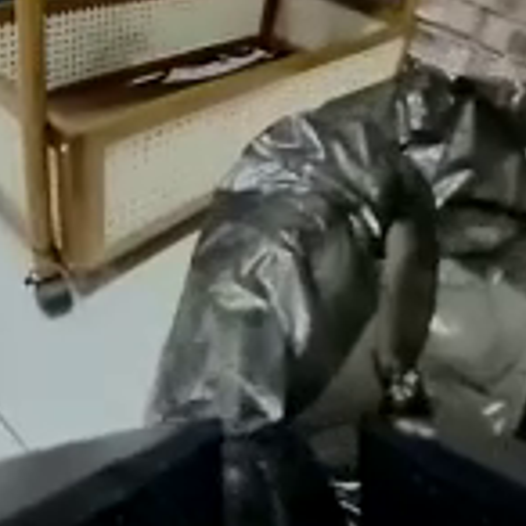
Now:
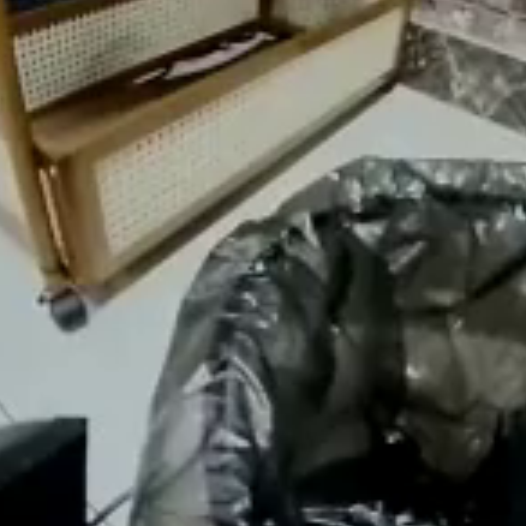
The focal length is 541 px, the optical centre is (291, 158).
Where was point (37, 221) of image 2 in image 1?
[37, 200]
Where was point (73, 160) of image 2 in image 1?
[86, 140]
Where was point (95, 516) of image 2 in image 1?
hidden
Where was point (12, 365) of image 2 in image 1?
out of view
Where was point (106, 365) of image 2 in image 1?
[87, 355]
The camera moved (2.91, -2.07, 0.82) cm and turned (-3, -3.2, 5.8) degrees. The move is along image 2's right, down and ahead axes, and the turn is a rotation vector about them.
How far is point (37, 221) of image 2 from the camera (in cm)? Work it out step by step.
In image 1: (37, 200)
Lens distortion: too large to triangulate
Depth ≈ 41.8 cm
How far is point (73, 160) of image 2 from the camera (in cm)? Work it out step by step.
In image 1: (86, 140)
Lens distortion: too large to triangulate
Depth ≈ 39.6 cm
